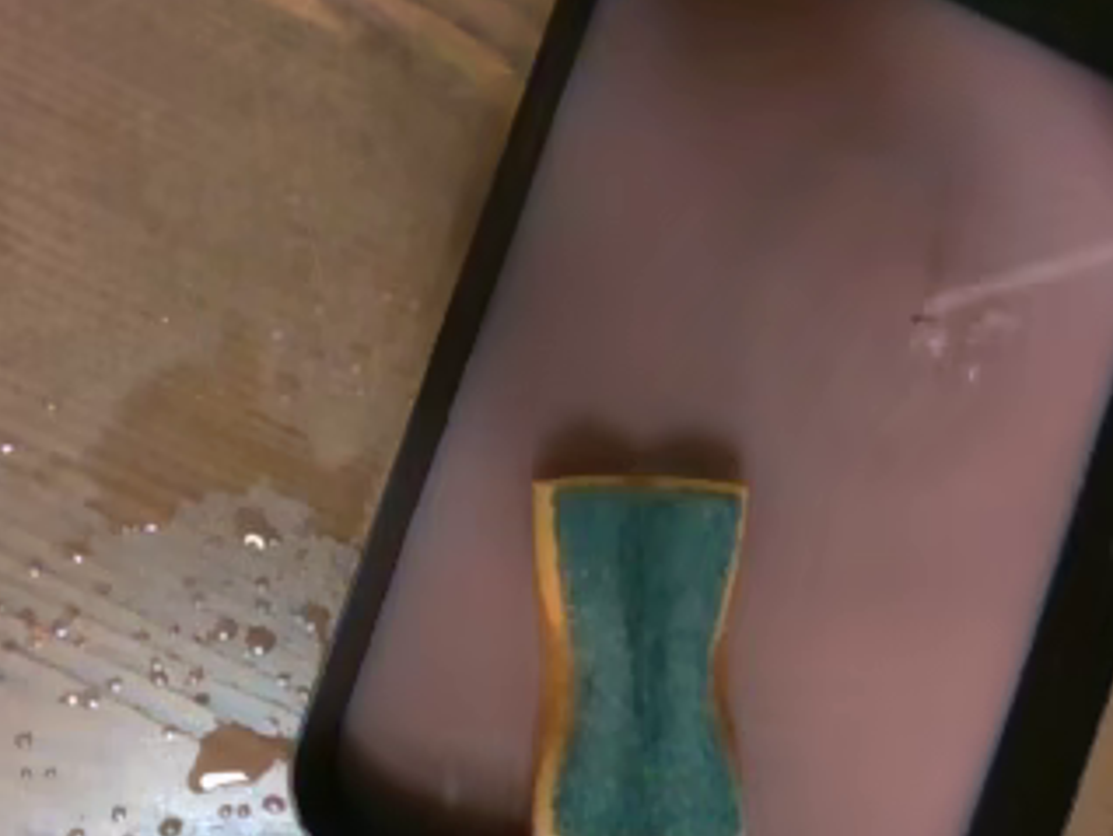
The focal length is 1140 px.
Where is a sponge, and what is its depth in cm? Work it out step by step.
Location: (638, 536)
Endpoints: (549, 660), (720, 662)
Span in pixels = sqrt((720 - 549)^2 + (662 - 660)^2) = 171 px
Actual span ≈ 4.2 cm
Depth = focal length * actual span / span in pixels = 1140 * 4.2 / 171 = 28.0 cm
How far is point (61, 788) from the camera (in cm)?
28.2
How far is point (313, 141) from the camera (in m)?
0.286
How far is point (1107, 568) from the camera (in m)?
0.319
